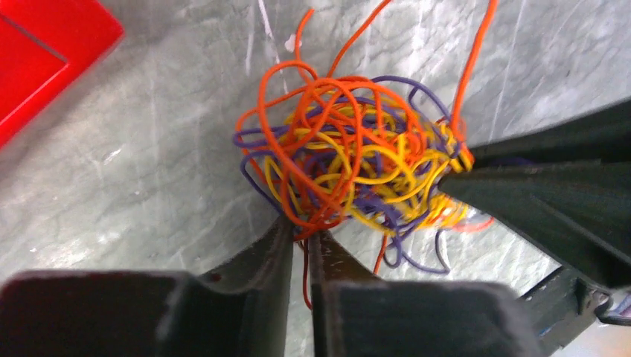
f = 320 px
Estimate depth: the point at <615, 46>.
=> 236mm, roughly.
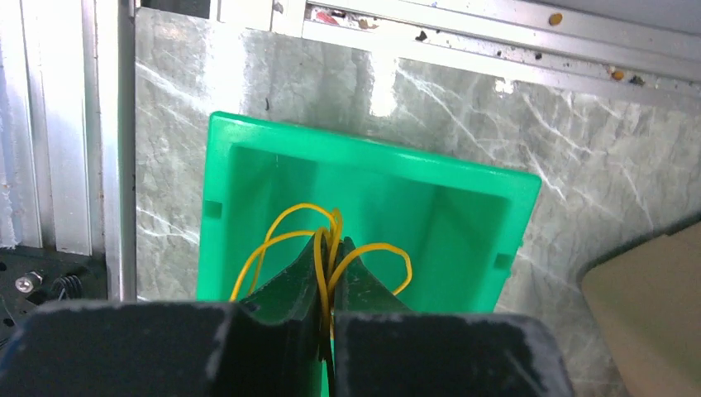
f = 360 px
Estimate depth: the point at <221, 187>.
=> 129mm, roughly.
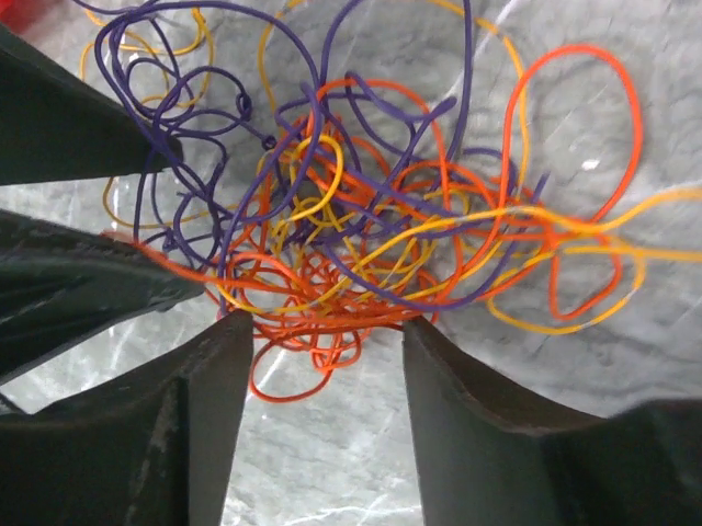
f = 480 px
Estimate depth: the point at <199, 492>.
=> 96mm, roughly.
